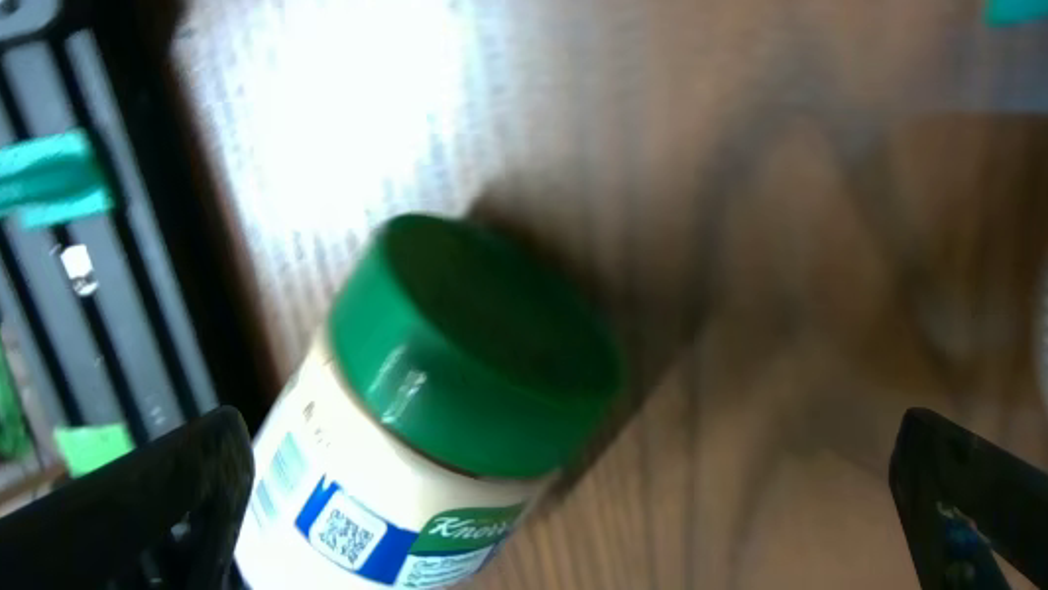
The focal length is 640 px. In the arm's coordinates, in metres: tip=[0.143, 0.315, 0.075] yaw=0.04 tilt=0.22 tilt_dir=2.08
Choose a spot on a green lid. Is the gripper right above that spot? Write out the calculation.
Green lid: at (478, 356)
Spot straight below the gripper: (595, 287)
Error right in the picture ≈ -0.019 m
Error up in the picture ≈ 0.005 m, ignoring height (the point only appears below the landing spot because of the viewpoint)
Picture right, in the arm's axes = (cos(yaw), sin(yaw)) = (cos(0.04), sin(0.04)) = (0.999, 0.040)
Picture up, in the arm's axes = (-sin(yaw), cos(yaw)) = (-0.040, 0.999)
Move = error right * picture right + error up * picture up = -0.019 * (0.999, 0.040) + 0.005 * (-0.040, 0.999) = (-0.019, 0.004) m
Target = tip + move = (0.143, 0.315) + (-0.019, 0.004) = (0.124, 0.319) m
Length of the move = sqrt((-0.019)^2 + 0.004^2) = 0.019 m
Lined up (within 0.02 m)? 0.019 < 0.02, so yes
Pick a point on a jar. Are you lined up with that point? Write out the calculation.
Jar: at (453, 390)
Spot straight below the gripper: (595, 287)
Error right in the picture ≈ -0.022 m
Error up in the picture ≈ 0.000 m
Picture right, in the arm's axes = (cos(yaw), sin(yaw)) = (cos(0.04), sin(0.04)) = (0.999, 0.040)
Picture up, in the arm's axes = (-sin(yaw), cos(yaw)) = (-0.040, 0.999)
Move = error right * picture right + error up * picture up = -0.022 * (0.999, 0.040) + 0.000 * (-0.040, 0.999) = (-0.022, -0.001) m
Target = tip + move = (0.143, 0.315) + (-0.022, -0.001) = (0.121, 0.314) m
Length of the move = sqrt((-0.022)^2 + (-0.001)^2) = 0.022 m
Lined up (within 0.02 m)? 0.022 >= 0.02, so no
